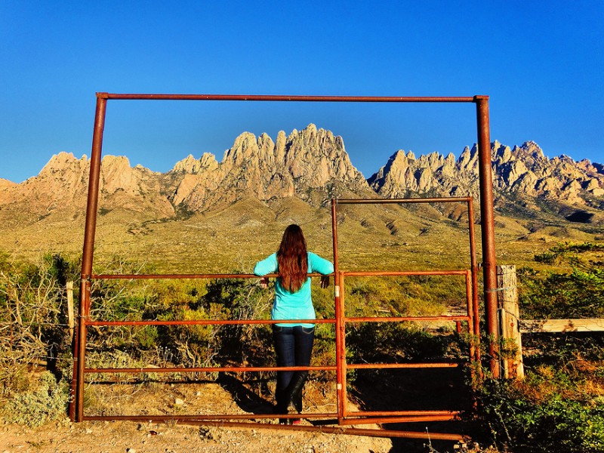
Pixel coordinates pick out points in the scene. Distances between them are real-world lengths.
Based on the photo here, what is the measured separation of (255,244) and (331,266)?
55.5 m

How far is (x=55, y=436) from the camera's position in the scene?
3791mm

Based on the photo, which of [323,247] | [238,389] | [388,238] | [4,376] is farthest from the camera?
[388,238]

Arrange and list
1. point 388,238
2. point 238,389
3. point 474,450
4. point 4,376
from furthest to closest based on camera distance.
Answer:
point 388,238
point 238,389
point 4,376
point 474,450

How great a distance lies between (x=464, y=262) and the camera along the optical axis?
115 feet

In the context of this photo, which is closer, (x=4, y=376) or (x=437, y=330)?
(x=4, y=376)

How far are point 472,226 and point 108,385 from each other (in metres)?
4.50

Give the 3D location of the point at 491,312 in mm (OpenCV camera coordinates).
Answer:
(1830, 829, 4137)

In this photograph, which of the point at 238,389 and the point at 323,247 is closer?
the point at 238,389

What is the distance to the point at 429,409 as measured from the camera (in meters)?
5.48

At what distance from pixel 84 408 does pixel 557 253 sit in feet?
18.8

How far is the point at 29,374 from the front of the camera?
5293 mm

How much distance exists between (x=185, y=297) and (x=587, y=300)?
6178mm

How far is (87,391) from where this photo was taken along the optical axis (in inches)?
182

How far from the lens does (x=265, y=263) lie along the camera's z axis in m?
4.00

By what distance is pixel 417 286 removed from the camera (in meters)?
16.5

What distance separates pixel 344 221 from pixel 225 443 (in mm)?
74999

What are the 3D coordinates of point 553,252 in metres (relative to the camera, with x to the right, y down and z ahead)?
(3.19, 0.33, 5.42)

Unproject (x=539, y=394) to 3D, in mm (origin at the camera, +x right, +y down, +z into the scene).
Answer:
(2065, 1461, 3717)

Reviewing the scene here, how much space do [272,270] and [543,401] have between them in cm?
257

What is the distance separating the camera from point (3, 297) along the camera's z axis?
19.5ft

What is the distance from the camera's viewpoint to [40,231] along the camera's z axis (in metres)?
54.4

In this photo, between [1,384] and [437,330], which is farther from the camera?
[437,330]
